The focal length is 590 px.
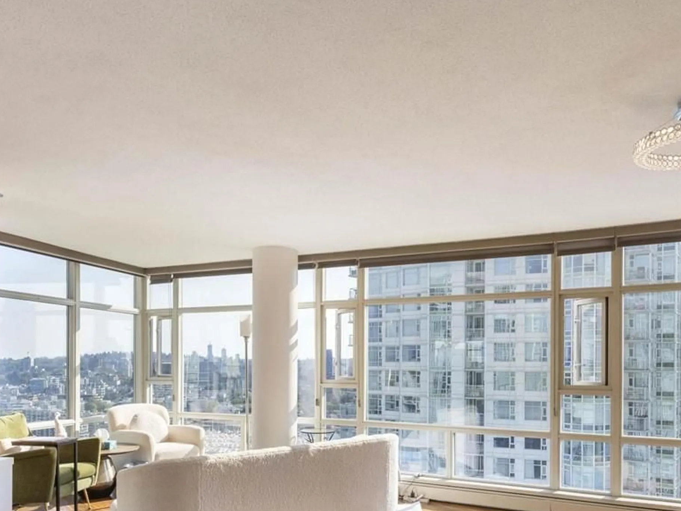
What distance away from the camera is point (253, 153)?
3.75m

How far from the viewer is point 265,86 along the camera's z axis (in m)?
2.83

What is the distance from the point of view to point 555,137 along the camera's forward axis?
10.9ft

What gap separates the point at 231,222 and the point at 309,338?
218 centimetres

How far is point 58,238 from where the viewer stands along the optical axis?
665 centimetres

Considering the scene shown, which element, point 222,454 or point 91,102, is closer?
point 91,102

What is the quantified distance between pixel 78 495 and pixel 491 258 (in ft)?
15.7

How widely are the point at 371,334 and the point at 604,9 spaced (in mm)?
4992

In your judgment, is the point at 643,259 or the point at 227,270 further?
the point at 227,270

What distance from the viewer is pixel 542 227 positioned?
5.52 metres

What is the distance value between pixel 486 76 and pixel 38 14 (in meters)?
1.70

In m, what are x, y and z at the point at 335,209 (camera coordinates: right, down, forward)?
(-0.03, -0.33, 5.02)

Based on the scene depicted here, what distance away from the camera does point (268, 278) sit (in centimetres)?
652

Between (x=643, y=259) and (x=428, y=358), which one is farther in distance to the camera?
(x=428, y=358)

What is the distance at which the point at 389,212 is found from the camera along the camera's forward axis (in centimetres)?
507

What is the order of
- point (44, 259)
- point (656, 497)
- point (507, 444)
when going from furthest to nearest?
point (44, 259) → point (507, 444) → point (656, 497)

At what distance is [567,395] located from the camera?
5526mm

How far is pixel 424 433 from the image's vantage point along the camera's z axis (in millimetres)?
6288

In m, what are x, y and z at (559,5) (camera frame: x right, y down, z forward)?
(0.74, -0.81, 2.13)

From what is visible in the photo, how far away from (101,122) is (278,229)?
2566 mm

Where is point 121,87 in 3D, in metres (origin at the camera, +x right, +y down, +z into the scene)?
(-0.97, -0.71, 2.91)

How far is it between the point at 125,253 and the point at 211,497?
4.20 meters

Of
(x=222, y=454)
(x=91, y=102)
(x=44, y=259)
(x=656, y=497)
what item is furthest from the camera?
(x=44, y=259)
